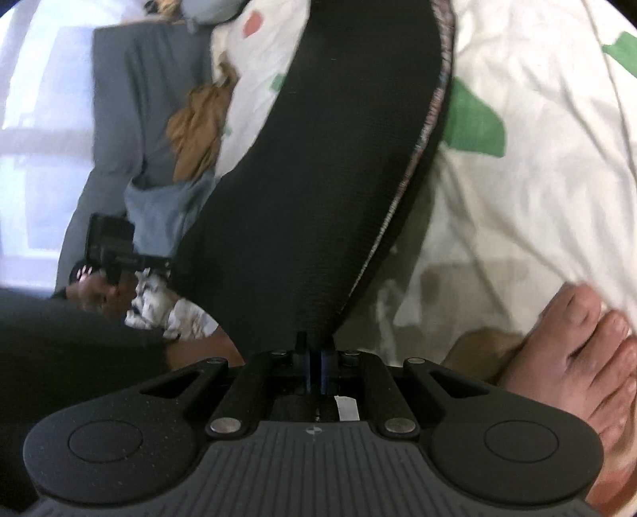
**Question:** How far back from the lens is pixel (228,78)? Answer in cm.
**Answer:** 60.4 centimeters.

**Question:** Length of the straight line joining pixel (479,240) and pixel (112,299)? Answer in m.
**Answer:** 0.481 meters.

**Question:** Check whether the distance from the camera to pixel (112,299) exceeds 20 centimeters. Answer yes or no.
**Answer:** Yes.

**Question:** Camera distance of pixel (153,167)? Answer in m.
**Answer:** 0.780 meters.

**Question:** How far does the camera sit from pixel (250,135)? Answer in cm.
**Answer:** 51.1 centimeters.

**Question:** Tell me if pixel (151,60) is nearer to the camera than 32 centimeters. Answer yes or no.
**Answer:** No.

